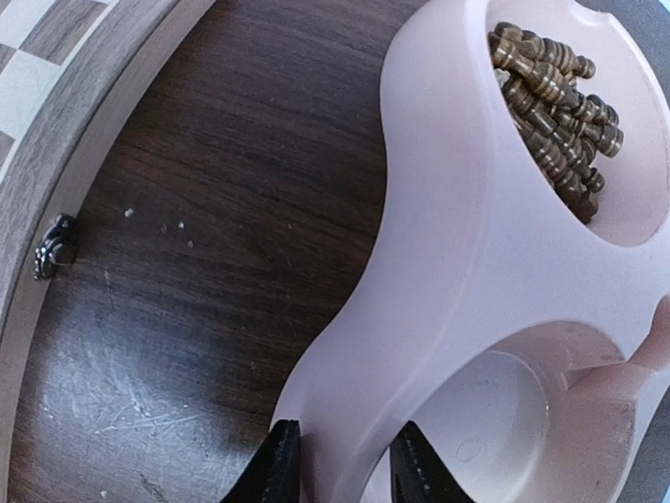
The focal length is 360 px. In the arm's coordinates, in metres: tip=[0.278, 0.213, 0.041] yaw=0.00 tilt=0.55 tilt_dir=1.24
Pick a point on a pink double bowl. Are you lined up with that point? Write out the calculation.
Pink double bowl: at (471, 241)
Spot straight below the gripper: (345, 439)
Offset right in the image ≈ 0.029 m
Offset up in the image ≈ 0.055 m
Image right, in the arm's axes = (cos(yaw), sin(yaw)) = (cos(0.00), sin(0.00)) = (1.000, 0.000)
Image up, in the arm's axes = (-sin(yaw), cos(yaw)) = (0.000, 1.000)
Move = offset right × image right + offset up × image up = 0.029 × (1.000, 0.000) + 0.055 × (0.000, 1.000) = (0.029, 0.055) m
Goal = tip + move = (0.278, 0.213) + (0.029, 0.055) = (0.307, 0.268) m
Distance to move = √(0.029² + 0.055²) = 0.062 m
Lined up (within 0.02 m)? 0.062 ≥ 0.02, so no
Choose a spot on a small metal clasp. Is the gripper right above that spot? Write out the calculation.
Small metal clasp: at (54, 246)
Spot straight below the gripper: (345, 439)
Offset right in the image ≈ -0.098 m
Offset up in the image ≈ 0.057 m
Image right, in the arm's axes = (cos(yaw), sin(yaw)) = (cos(0.00), sin(0.00)) = (1.000, 0.000)
Image up, in the arm's axes = (-sin(yaw), cos(yaw)) = (0.000, 1.000)
Move = offset right × image right + offset up × image up = -0.098 × (1.000, 0.000) + 0.057 × (0.000, 1.000) = (-0.098, 0.057) m
Goal = tip + move = (0.278, 0.213) + (-0.098, 0.057) = (0.180, 0.270) m
Distance to move = √((-0.098)² + 0.057²) = 0.113 m
Lined up (within 0.02 m)? 0.113 ≥ 0.02, so no
